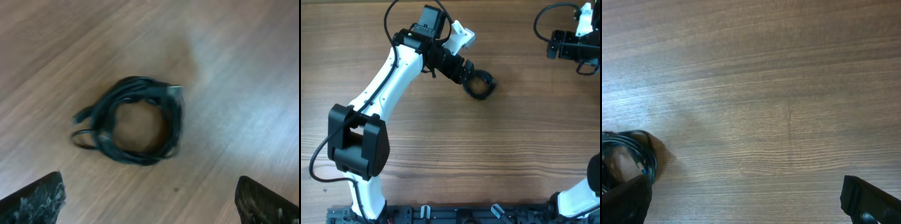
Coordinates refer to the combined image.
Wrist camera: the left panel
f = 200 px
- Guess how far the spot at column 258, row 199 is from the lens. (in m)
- The camera is 0.076 meters from the spot at column 258, row 199.
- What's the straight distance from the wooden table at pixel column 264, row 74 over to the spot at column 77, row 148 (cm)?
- approx 29.9 centimeters
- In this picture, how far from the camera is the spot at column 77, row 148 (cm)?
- It's about 22.1 centimeters away.
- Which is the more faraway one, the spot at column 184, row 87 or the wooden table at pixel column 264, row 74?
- I think the wooden table at pixel column 264, row 74.
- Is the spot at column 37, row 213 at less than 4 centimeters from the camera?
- No
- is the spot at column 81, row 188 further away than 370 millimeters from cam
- No
